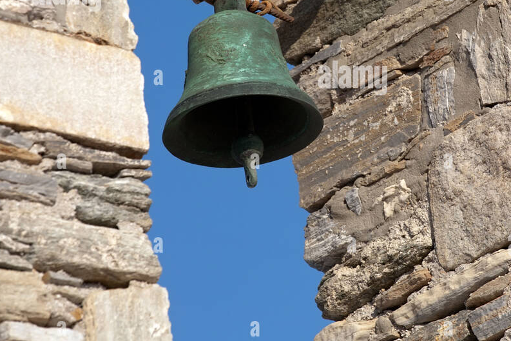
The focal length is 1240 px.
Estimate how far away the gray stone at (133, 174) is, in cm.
276.0
